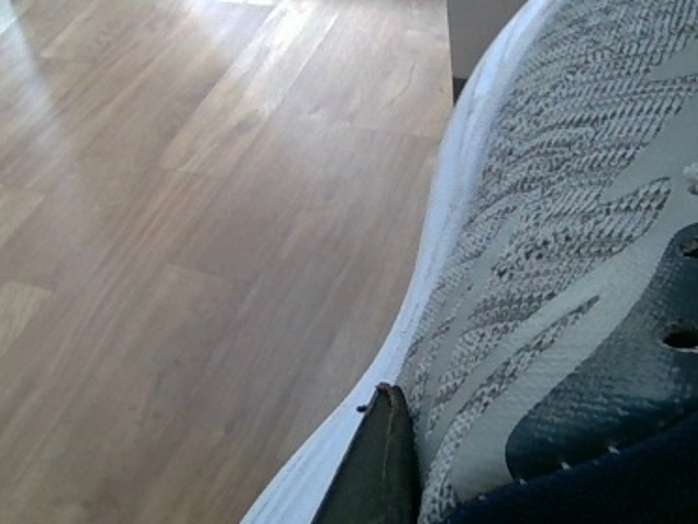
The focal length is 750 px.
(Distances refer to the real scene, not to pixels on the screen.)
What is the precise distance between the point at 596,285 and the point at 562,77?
6.2 cm

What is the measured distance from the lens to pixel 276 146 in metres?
1.028

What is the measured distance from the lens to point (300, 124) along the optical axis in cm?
104.9

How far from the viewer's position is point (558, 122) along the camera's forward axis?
4.77 inches

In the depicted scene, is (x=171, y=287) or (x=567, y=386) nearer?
(x=567, y=386)

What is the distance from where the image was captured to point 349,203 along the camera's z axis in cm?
92.3

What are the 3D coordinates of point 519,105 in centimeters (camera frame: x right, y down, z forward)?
(3.1, -2.8, 13.4)

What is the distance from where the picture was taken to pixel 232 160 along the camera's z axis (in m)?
1.027

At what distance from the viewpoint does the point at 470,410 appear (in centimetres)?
7.6

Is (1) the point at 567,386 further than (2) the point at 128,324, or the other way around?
(2) the point at 128,324

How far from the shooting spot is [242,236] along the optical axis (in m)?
0.920

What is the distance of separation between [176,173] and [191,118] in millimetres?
121

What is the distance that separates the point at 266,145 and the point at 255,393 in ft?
1.322

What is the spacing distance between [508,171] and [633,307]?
52 mm

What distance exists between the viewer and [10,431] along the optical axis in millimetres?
795

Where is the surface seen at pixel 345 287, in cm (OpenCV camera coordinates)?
(-0.4, 2.8, 83.1)

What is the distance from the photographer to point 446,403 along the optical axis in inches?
3.25

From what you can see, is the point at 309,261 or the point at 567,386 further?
the point at 309,261

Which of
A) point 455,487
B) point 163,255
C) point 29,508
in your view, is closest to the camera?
point 455,487

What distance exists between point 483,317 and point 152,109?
3.690ft

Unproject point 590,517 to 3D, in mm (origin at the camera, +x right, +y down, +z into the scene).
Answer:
(22, 23, 68)

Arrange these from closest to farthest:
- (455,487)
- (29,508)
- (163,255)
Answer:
(455,487) → (29,508) → (163,255)

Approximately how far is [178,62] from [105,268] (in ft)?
1.461
